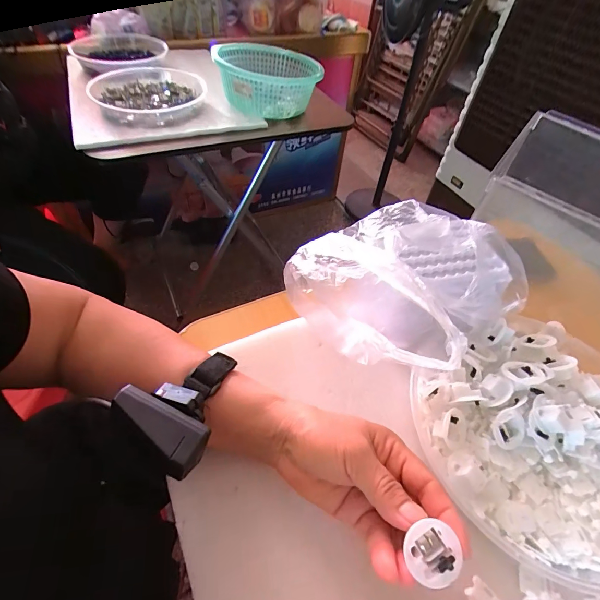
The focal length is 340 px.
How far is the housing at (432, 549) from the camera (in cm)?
19.6
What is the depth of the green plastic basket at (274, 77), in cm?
77.5
